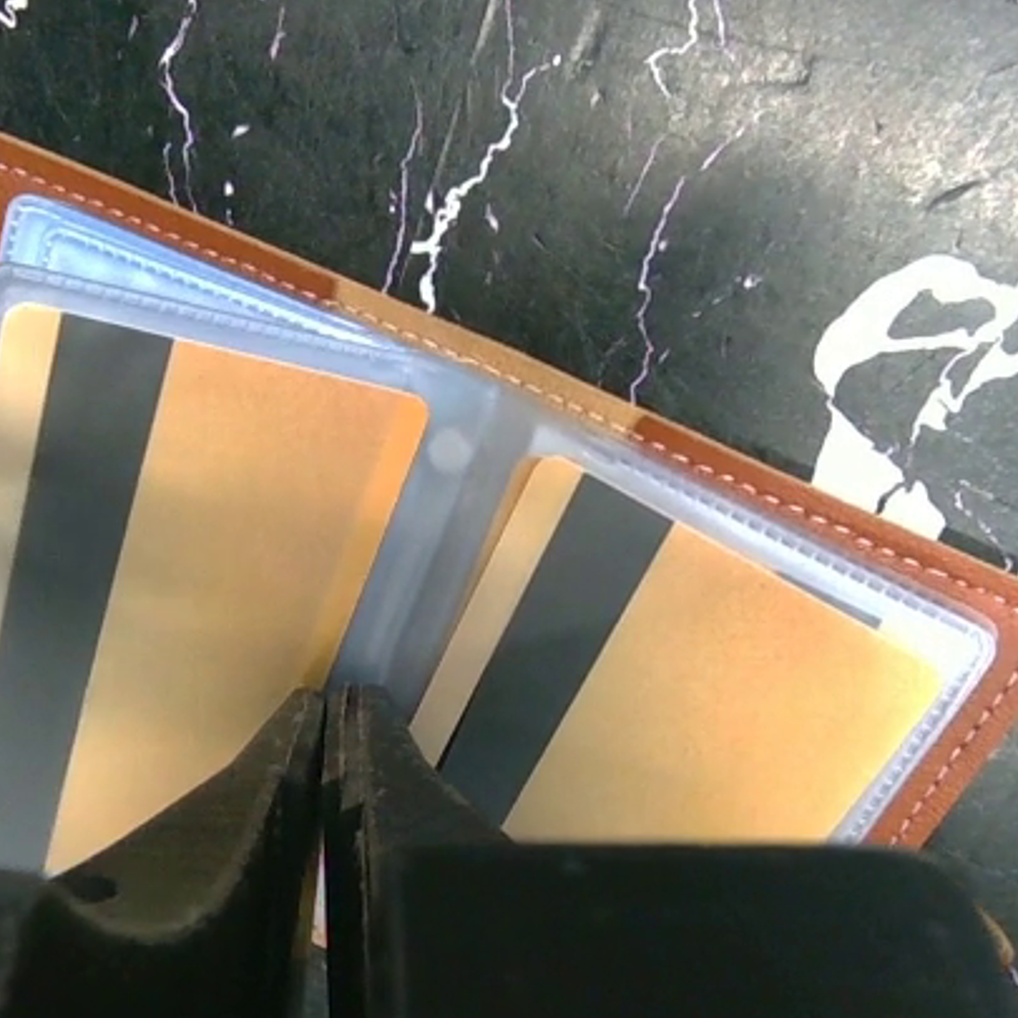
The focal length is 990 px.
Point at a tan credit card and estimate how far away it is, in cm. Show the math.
Position in the image: (639, 684)
Endpoints: (465, 608), (849, 808)
Size in the image = √((849 - 465)² + (808 - 608)²) = 433 px
True size ≈ 5.5 cm
Distance = focal length × true size / size in the image = 990 × 5.5 / 433 = 12.6 cm
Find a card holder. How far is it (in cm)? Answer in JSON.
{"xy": [863, 720], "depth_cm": 12.1}
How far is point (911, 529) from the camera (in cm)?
12.3
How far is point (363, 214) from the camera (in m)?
0.131
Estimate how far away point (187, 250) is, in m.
0.132
